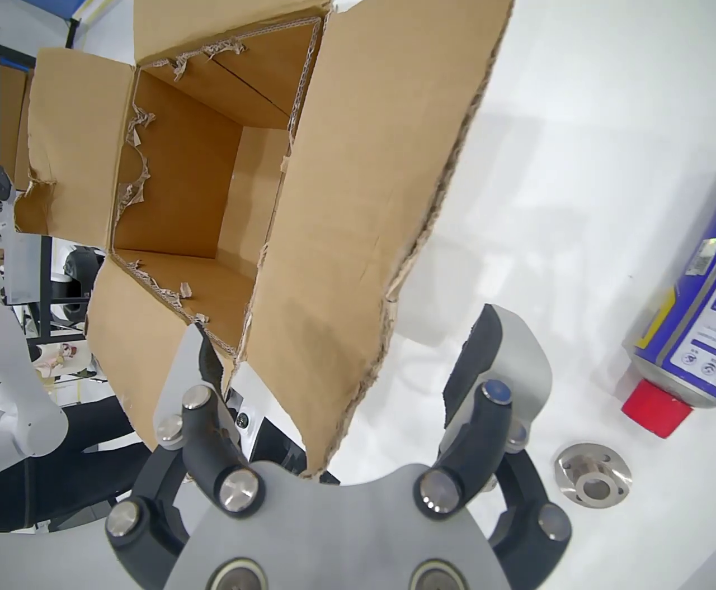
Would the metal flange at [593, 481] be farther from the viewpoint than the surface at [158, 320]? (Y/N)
N
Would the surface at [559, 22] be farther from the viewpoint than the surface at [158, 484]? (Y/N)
Y
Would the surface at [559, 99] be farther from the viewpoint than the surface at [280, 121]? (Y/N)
N
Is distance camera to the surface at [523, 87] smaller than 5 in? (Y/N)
N
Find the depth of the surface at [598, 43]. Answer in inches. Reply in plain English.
The surface at [598, 43] sits 8.0 in from the camera.
